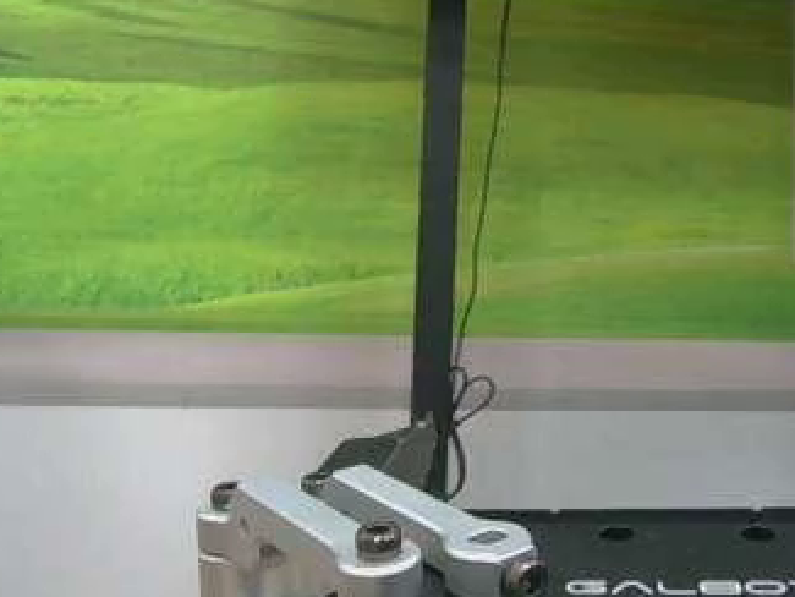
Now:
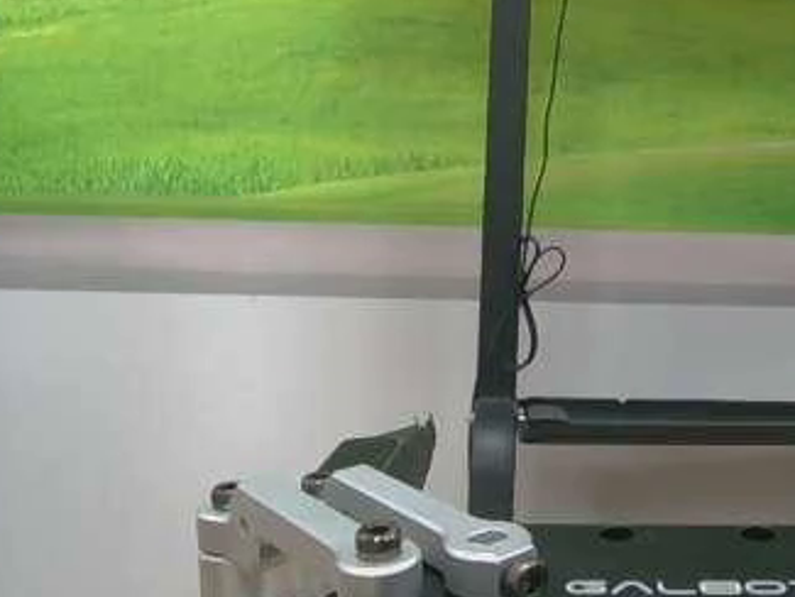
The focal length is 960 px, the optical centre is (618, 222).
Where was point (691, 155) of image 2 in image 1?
[623, 261]
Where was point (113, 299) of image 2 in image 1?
[39, 413]
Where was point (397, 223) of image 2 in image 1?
[329, 333]
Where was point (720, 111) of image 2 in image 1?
[653, 217]
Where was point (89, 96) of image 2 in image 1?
[14, 206]
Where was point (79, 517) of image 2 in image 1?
out of view
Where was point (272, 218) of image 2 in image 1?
[203, 329]
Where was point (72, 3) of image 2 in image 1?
out of view
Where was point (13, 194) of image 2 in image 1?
out of view
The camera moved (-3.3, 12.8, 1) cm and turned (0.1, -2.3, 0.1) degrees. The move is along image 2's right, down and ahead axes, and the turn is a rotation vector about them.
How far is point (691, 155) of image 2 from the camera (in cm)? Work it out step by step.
Match in image 1: (623, 261)
Lens distortion: small
With the camera's turn undone = (623, 261) rotated by (-0.1, 2.3, -0.1) degrees = (662, 263)
Disparity in y = 263 - 155 = 108 px
Pixels from centre = 263 - 222 = 41 px
Depth = (focal length * move down - pixels from centre * move ahead) / disparity = (960 * 12.8 - 41 * 1) / 108 = (12288 - 41) / 108 = 12247 / 108 = 113.4 cm
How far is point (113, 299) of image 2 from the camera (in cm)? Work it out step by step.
Match in image 1: (39, 413)
Lens distortion: small
With the camera's turn undone = (39, 413) rotated by (-0.1, 2.3, -0.1) degrees = (90, 411)
Disparity in y = 411 - 299 = 112 px
Pixels from centre = 411 - 222 = 189 px
Depth = (focal length * move down - pixels from centre * move ahead) / disparity = (960 * 12.8 - 189 * 1) / 112 = (12288 - 189) / 112 = 12099 / 112 = 108.0 cm
